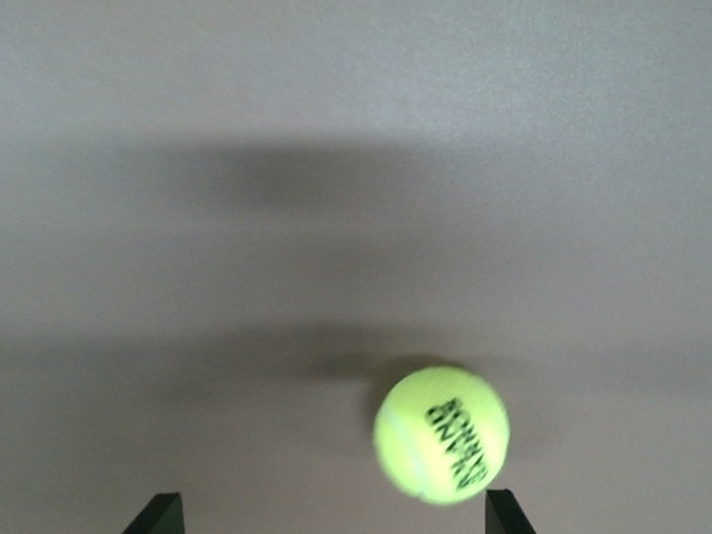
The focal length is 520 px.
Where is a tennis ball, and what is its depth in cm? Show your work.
Pixel: (440, 423)
Edges: (411, 496), (472, 374)
Size in pixels = sqrt((472 - 411)^2 + (496 - 374)^2) = 136 px
Physical size ≈ 6.9 cm
Depth = focal length * physical size / size in pixels = 520 * 6.9 / 136 = 26.4 cm
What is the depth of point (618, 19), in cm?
23.0
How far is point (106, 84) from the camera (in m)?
0.25
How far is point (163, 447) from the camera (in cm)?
31.6
